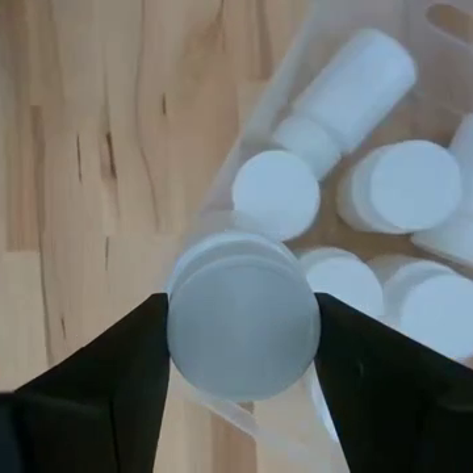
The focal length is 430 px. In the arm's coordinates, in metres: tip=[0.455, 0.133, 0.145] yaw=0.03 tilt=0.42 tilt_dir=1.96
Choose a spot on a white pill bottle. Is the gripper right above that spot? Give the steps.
White pill bottle: pixel (242, 327)
Where the gripper would land: (246, 315)
Offset right in the picture ≈ 0.000 m
Offset up in the picture ≈ -0.001 m
Picture right, in the arm's axes = (cos(yaw), sin(yaw)) = (cos(0.03), sin(0.03)) = (1.000, 0.030)
Picture up, in the arm's axes = (-sin(yaw), cos(yaw)) = (-0.030, 1.000)
Move = offset right × picture right + offset up × picture up = 0.000 × (1.000, 0.030) + (-0.001) × (-0.030, 1.000) = (0.000, -0.001) m
Goal = tip + move = (0.455, 0.133) + (0.000, -0.001) = (0.455, 0.132) m
Length of the move = √(0.000² + (-0.001)²) = 0.001 m
Lined up (within 0.02 m)? 0.001 < 0.02, so yes
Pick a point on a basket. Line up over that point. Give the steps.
Basket: pixel (422, 30)
Where the gripper would land: (246, 315)
Offset right in the picture ≈ 0.089 m
Offset up in the picture ≈ 0.141 m
Picture right, in the arm's axes = (cos(yaw), sin(yaw)) = (cos(0.03), sin(0.03)) = (1.000, 0.030)
Picture up, in the arm's axes = (-sin(yaw), cos(yaw)) = (-0.030, 1.000)
Move = offset right × picture right + offset up × picture up = 0.089 × (1.000, 0.030) + 0.141 × (-0.030, 1.000) = (0.085, 0.144) m
Goal = tip + move = (0.455, 0.133) + (0.085, 0.144) = (0.540, 0.277) m
Length of the move = √(0.085² + 0.144²) = 0.167 m
Already lined up (within 0.02 m)? 0.167 ≥ 0.02, so no
